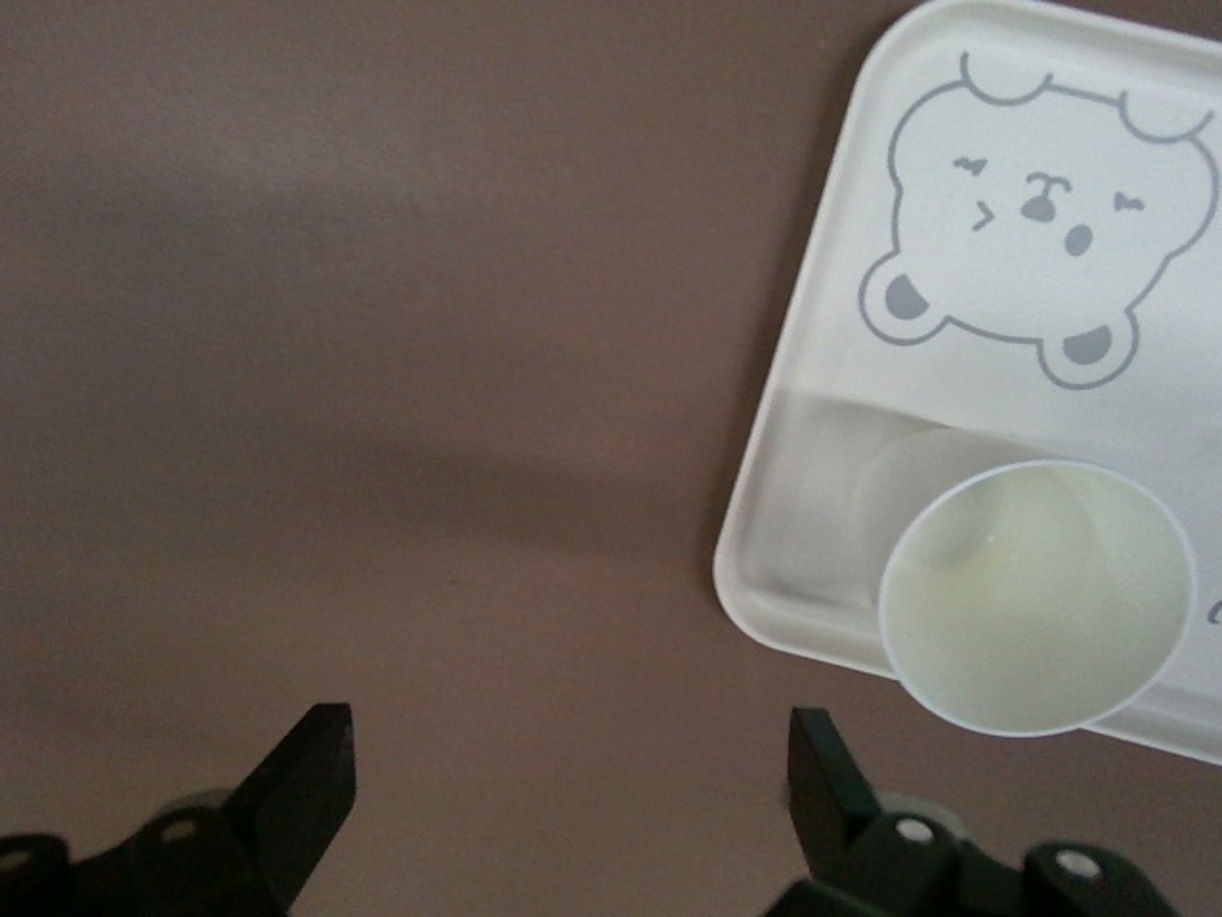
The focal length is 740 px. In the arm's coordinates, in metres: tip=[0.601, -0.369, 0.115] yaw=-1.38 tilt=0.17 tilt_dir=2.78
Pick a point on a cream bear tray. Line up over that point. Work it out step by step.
Cream bear tray: at (821, 480)
Going straight down, the gripper lands at: (619, 554)
Gap right in the picture ≈ 0.074 m
Gap up in the picture ≈ 0.031 m
Picture right, in the arm's axes = (cos(yaw), sin(yaw)) = (cos(-1.38), sin(-1.38)) = (0.190, -0.982)
Picture up, in the arm's axes = (-sin(yaw), cos(yaw)) = (0.982, 0.190)
Move = gap right × picture right + gap up × picture up = 0.074 × (0.190, -0.982) + 0.031 × (0.982, 0.190) = (0.045, -0.067) m
New position = tip + move = (0.601, -0.369) + (0.045, -0.067) = (0.646, -0.436) m
Length of the move = √(0.045² + (-0.067)²) = 0.081 m
Lined up before moving (within 0.02 m)? 0.081 ≥ 0.02, so no
